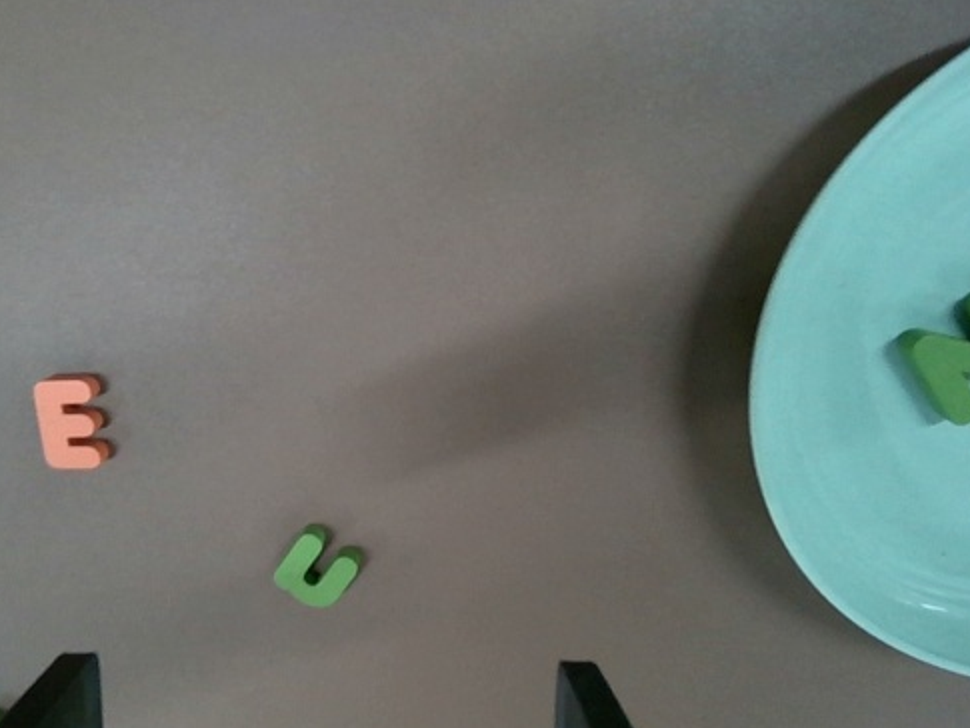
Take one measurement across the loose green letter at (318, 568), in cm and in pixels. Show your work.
Physical size ≈ 2.4 cm
Endpoints: (288, 548), (346, 587)
Size in the image = √((346 − 288)² + (587 − 548)²) = 70 px
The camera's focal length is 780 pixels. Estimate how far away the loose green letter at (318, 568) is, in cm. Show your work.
Distance = focal length × physical size ÷ size in the image = 780 × 2.4 ÷ 70 = 26.7 cm
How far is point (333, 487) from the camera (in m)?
0.27
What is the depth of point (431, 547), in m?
0.27
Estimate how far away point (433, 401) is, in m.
0.26
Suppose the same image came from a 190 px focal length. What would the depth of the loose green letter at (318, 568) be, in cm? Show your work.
Distance = focal length × physical size ÷ size in the image = 190 × 2.4 ÷ 70 = 6.5 cm
